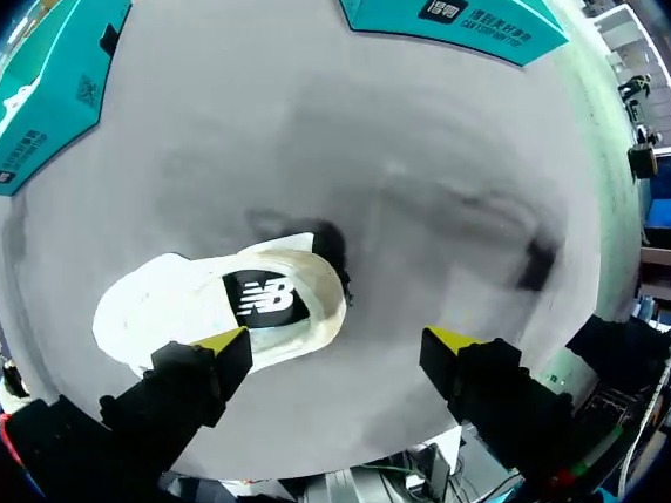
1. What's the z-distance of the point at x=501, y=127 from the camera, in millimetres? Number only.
278
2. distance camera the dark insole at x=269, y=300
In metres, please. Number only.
0.207
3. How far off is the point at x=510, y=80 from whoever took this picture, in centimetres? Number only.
27.7
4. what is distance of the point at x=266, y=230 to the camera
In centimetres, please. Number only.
24.3
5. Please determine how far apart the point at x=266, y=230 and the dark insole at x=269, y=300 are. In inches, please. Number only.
2.9
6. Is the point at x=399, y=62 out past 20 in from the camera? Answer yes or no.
No.
